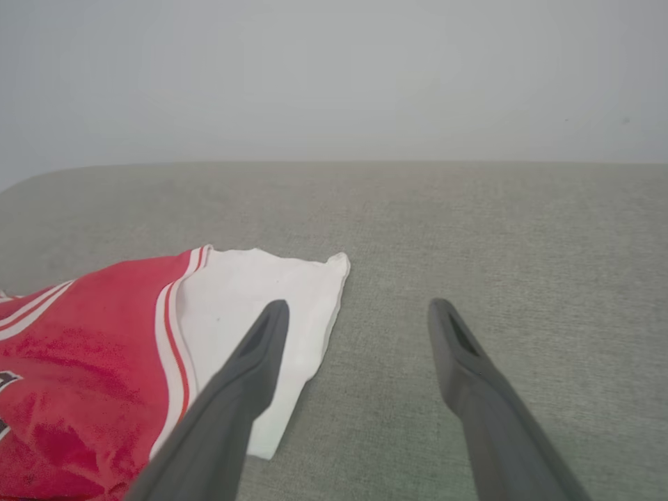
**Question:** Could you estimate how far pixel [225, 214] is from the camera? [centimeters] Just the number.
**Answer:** 32.9

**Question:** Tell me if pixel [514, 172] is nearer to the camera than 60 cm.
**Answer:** Yes.

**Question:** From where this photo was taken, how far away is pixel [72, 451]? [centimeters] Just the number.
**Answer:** 17.9

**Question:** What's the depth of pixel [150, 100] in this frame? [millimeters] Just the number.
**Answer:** 515

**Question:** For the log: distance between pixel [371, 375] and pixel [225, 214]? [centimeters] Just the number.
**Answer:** 20.8

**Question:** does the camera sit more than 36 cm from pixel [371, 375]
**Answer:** No.

